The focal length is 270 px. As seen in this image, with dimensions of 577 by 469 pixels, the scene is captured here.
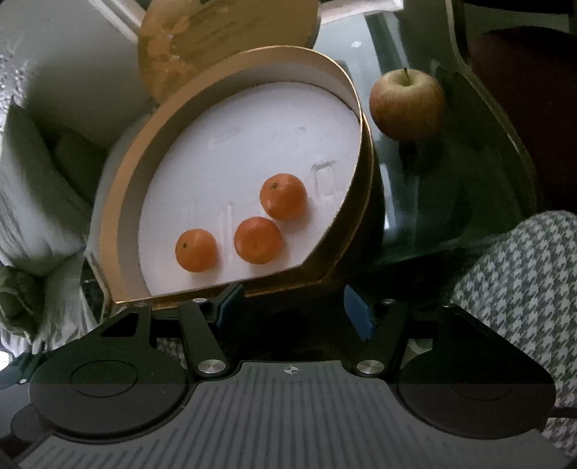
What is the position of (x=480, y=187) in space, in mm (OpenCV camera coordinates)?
(196, -52, 234)

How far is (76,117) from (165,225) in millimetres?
543

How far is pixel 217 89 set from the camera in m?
0.354

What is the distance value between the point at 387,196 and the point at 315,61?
0.172 meters

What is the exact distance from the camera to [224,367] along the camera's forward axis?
6.0cm

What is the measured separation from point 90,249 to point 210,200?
365mm

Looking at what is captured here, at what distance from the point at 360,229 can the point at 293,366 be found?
0.150m

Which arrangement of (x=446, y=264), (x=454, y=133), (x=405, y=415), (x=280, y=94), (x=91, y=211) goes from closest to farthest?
(x=405, y=415) < (x=446, y=264) < (x=454, y=133) < (x=280, y=94) < (x=91, y=211)

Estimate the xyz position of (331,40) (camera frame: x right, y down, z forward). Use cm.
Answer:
(6.4, -34.7, 38.3)

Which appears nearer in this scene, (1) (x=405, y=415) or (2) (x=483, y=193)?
(1) (x=405, y=415)

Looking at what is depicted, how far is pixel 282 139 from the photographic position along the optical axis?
30.7 cm

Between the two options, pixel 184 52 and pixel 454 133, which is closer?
pixel 454 133

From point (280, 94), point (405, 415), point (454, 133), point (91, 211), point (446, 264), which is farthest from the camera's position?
point (91, 211)

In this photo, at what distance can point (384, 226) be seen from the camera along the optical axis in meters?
0.256

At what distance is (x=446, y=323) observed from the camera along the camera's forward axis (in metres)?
0.078

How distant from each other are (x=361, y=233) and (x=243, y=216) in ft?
0.470

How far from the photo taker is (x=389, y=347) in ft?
0.221

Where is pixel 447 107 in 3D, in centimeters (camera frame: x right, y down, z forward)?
(19.5, -16.6, 27.7)

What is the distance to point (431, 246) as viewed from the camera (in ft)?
0.775

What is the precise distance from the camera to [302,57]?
0.269 metres

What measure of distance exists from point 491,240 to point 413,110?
0.477ft

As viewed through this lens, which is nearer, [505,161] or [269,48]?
[505,161]

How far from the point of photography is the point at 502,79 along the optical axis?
0.785ft
